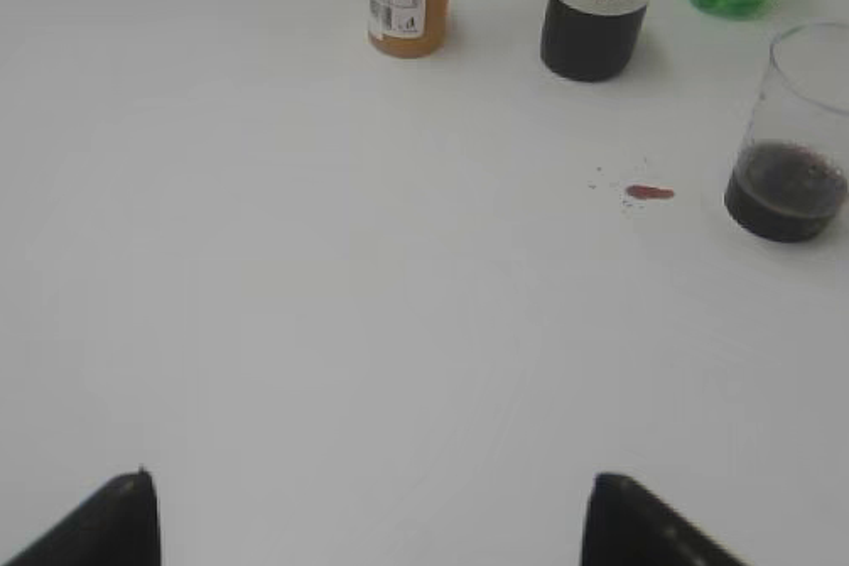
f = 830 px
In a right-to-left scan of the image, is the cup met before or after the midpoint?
before
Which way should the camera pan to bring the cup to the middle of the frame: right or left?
right
